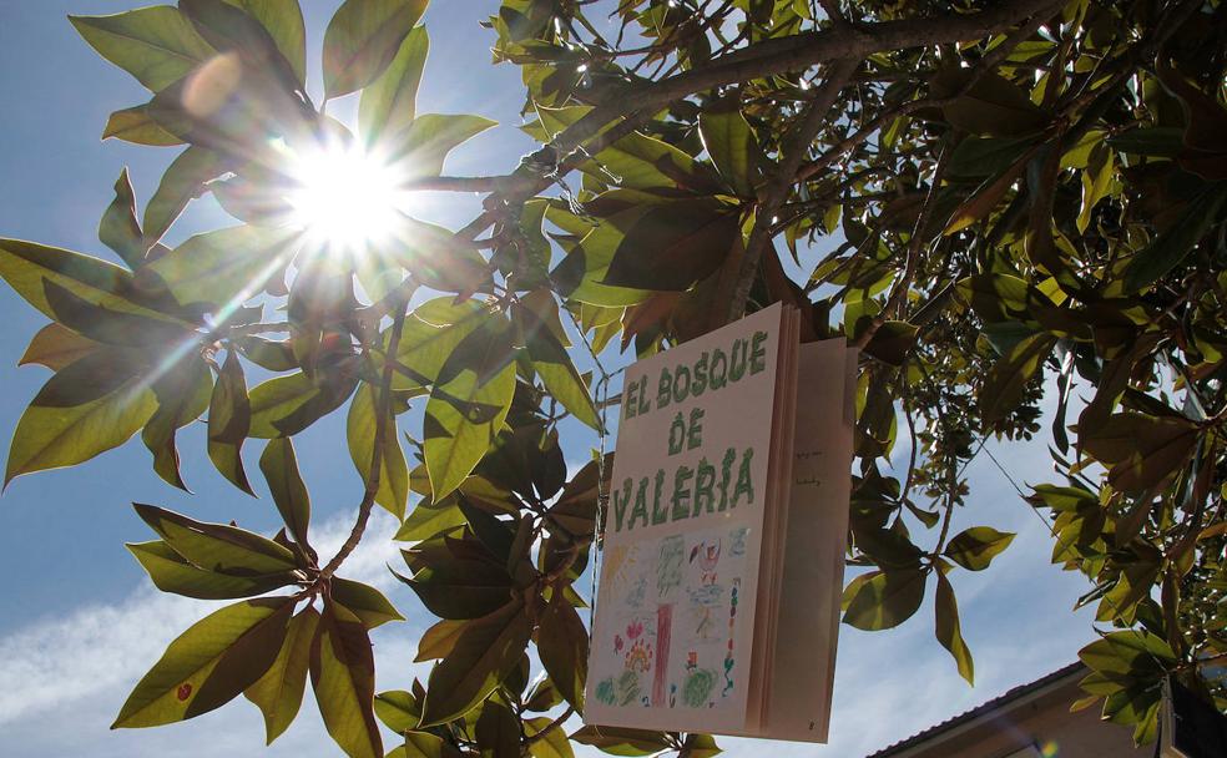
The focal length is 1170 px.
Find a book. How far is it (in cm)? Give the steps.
Pixel: (726, 536)
Endpoints: (696, 731), (767, 308)
Size in the image = sqrt((767 - 696)^2 + (731 - 308)^2) = 429 px
Actual size ≈ 25.4 cm
Distance = focal length * actual size / size in the image = 1170 * 25.4 / 429 = 69.3 cm
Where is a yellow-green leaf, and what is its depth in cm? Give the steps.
Pixel: (210, 663)
Endpoints: (112, 728), (293, 604)
Size in the image = sqrt((293 - 112)^2 + (728 - 604)^2) = 219 px
Actual size ≈ 16.2 cm
Distance = focal length * actual size / size in the image = 1170 * 16.2 / 219 = 86.5 cm
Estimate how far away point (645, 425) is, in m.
0.771
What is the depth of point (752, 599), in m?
0.642
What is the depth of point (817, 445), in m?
0.705
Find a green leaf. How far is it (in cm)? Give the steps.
Pixel: (468, 405)
Endpoints: (435, 500), (499, 318)
Size in the image = sqrt((499 - 435)^2 + (500 - 318)^2) = 193 px
Actual size ≈ 14.7 cm
Distance = focal length * actual size / size in the image = 1170 * 14.7 / 193 = 89.1 cm
